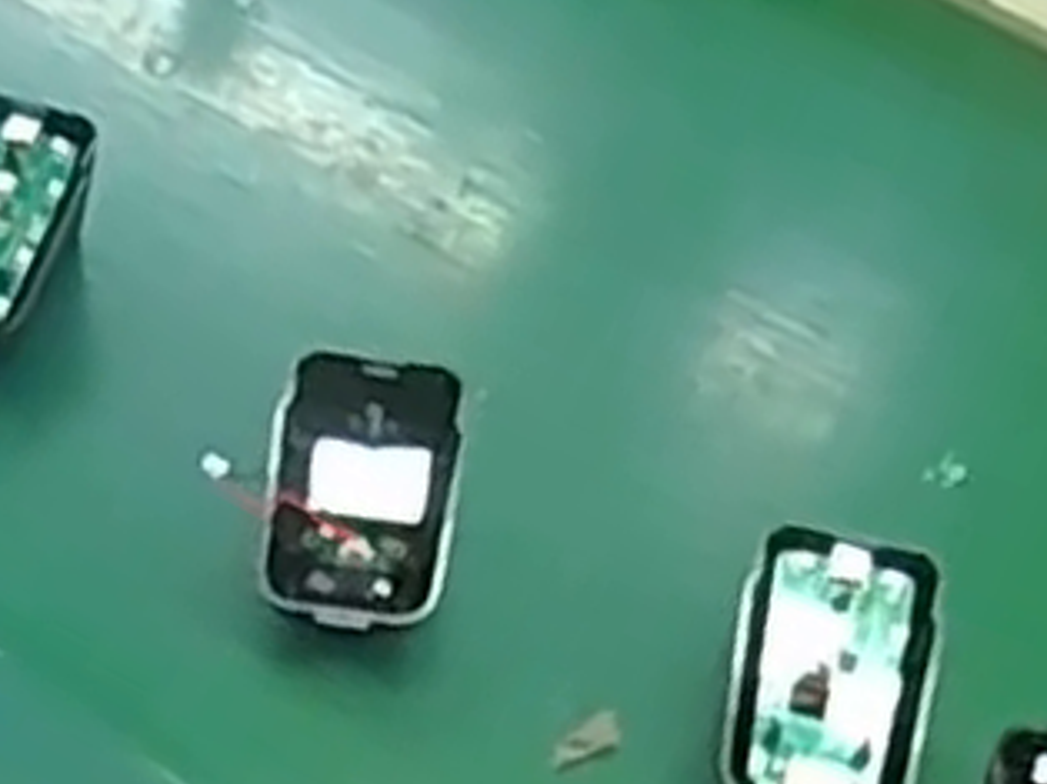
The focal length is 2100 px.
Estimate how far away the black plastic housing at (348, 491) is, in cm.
51.2
